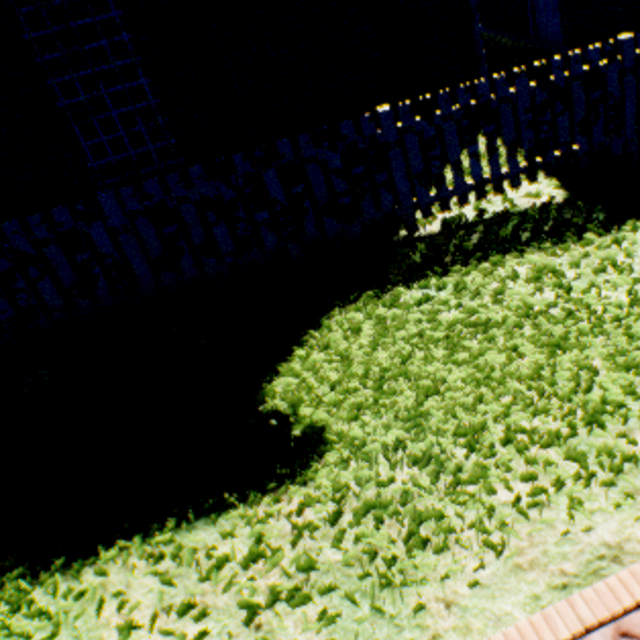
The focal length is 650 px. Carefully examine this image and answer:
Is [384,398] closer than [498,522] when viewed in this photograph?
No

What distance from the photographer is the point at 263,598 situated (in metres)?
3.78

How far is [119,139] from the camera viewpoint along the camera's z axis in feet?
28.9

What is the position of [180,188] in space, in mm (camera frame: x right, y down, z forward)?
(-1221, -1213, 6189)

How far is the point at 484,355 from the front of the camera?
4725mm

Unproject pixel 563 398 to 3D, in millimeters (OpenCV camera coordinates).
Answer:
(1655, 528, 4217)

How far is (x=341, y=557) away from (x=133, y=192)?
3.84m

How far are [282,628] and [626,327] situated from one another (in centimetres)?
313

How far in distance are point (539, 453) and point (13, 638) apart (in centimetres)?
315

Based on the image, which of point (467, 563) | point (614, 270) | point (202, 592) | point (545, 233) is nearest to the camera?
point (467, 563)

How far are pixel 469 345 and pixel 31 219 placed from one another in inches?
156

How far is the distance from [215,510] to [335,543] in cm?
92

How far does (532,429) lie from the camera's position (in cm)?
407

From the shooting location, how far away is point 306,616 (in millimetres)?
3530

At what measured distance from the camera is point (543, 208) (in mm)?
6540

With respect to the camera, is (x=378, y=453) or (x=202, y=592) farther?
(x=378, y=453)

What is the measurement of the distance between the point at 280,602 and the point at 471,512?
117cm

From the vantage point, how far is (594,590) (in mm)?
3109

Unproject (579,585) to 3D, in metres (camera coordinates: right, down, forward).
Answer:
(1.34, 1.36, 3.22)

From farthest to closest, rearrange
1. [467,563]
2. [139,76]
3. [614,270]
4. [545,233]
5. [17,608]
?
[139,76]
[545,233]
[614,270]
[17,608]
[467,563]

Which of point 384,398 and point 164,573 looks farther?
point 384,398

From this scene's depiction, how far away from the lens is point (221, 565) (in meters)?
3.97

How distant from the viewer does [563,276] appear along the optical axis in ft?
17.9
